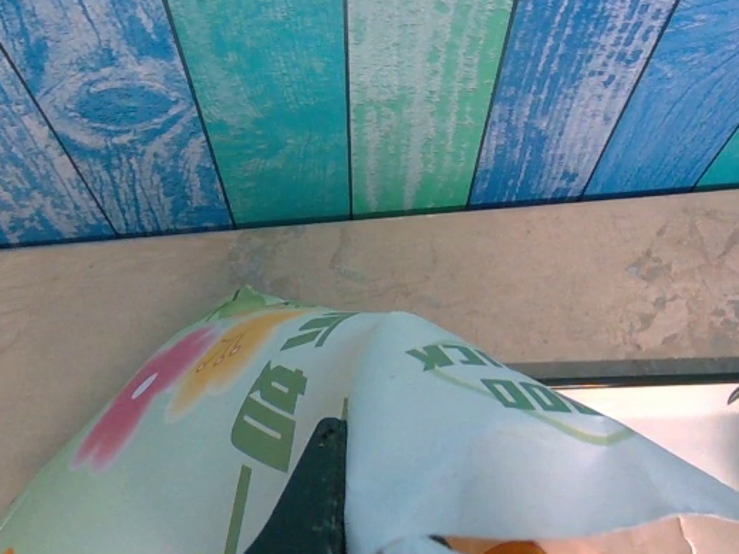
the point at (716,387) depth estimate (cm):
35.1
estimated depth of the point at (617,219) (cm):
42.9
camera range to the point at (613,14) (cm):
31.7
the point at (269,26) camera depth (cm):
29.9
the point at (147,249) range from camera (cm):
41.2
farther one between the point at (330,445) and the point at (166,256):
point at (166,256)
